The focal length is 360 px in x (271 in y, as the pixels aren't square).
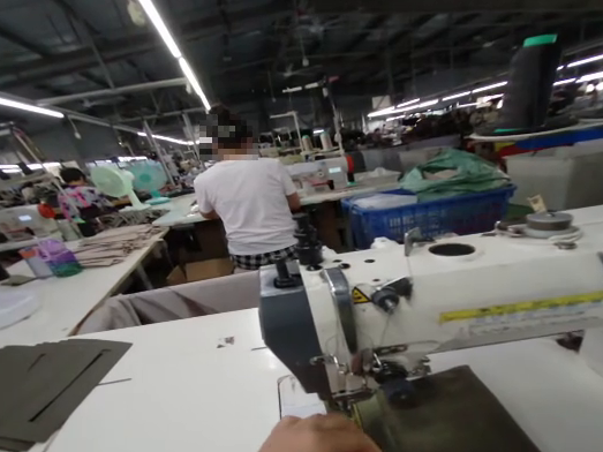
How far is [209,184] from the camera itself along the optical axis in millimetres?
1556

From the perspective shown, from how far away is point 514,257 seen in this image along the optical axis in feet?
0.752

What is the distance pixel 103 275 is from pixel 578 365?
124.3cm

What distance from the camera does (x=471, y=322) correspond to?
0.227 metres

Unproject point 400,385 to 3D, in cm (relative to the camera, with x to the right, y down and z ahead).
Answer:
(6.6, 14.1, 21.9)

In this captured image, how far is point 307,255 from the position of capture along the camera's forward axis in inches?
9.94

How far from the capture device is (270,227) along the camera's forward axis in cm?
150.1

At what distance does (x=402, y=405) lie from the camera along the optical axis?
31.2 cm

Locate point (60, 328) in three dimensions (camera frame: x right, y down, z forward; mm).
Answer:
(-544, 302, 762)

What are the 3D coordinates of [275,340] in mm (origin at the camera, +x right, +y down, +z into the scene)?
(-17, 99, 223)

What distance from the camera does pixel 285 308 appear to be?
221mm

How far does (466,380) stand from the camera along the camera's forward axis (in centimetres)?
33.1

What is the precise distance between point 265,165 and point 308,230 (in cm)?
127.4

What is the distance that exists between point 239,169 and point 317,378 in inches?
51.82

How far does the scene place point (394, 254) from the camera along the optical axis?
0.254 metres

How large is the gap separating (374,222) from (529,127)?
1.014 metres
